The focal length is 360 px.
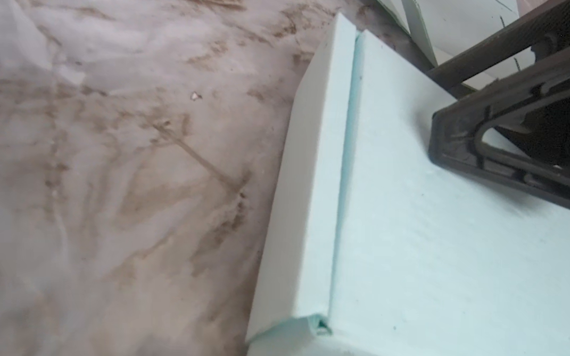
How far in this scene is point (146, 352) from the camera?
0.311ft

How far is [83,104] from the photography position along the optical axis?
0.117 meters

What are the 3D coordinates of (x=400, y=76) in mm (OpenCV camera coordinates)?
(42, -33, 131)

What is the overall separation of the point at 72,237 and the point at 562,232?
18.0cm

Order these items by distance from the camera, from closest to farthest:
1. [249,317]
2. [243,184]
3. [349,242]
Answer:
[349,242] < [249,317] < [243,184]

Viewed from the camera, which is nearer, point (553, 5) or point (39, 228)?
point (39, 228)

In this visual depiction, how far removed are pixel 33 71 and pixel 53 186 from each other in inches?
1.31

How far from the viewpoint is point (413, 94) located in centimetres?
13.1

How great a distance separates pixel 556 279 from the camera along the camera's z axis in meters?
0.128

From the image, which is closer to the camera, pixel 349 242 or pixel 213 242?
pixel 349 242

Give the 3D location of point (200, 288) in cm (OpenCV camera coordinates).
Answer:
(-2.5, 3.2, 10.8)

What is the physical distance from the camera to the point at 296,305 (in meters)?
0.077

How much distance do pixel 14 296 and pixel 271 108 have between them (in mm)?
103

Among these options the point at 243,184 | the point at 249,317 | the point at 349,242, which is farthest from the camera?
the point at 243,184

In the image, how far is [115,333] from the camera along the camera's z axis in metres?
0.094

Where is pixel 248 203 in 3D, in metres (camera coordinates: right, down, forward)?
(-0.012, 0.009, 0.129)

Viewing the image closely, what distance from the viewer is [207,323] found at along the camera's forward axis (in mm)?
105

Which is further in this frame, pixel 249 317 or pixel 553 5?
pixel 553 5

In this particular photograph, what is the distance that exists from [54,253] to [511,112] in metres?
0.134

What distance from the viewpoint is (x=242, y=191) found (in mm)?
130

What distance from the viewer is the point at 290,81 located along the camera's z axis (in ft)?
0.547

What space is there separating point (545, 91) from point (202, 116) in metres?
0.111

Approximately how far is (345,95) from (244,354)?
3.20 inches
